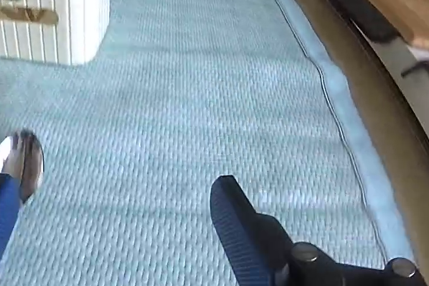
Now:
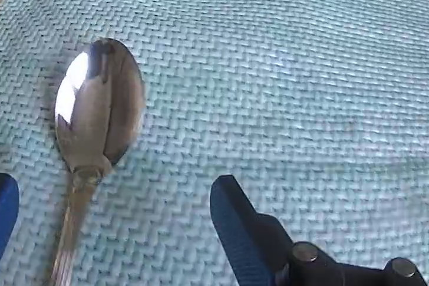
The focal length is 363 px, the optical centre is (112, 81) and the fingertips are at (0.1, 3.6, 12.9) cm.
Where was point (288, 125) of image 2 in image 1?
[136, 185]
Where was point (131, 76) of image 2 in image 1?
[36, 154]
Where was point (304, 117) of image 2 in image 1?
[149, 180]
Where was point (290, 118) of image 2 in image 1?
[139, 180]
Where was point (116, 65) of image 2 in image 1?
[27, 147]
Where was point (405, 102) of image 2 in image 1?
[234, 171]
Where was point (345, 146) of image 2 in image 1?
[176, 198]
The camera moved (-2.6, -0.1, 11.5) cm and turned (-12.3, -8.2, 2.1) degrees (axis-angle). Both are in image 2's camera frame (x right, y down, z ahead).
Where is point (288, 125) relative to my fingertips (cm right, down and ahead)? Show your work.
Match in image 1: (136, 185)
Lens distortion: too large to triangulate
Estimated depth ≈ 16.0 cm
Right of the camera ≈ 8.5 cm
Down from the camera ≈ 2.1 cm
Offset = (right, down, depth) − fingertips = (8.5, 2.1, 16.0) − (0.1, 3.6, 12.9) = (8.4, -1.5, 3.1) cm
Would closing now pinch that exact spot? no
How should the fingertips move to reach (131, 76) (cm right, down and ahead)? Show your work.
Match in image 1: (36, 154)
Lens distortion: too large to triangulate
Estimated depth ≈ 16.3 cm
Right of the camera = (x − centre x) × depth / focal length = (131 − 112) × 16.3 / 363 = 0.9 cm
Down from the camera = (y − centre y) × depth / focal length = (76 − 81) × 16.3 / 363 = -0.2 cm
Offset = (right, down, depth) − fingertips = (0.9, -0.2, 16.3) − (0.1, 3.6, 12.9) = (0.8, -3.8, 3.4) cm
Would closing now pinch that exact spot? no
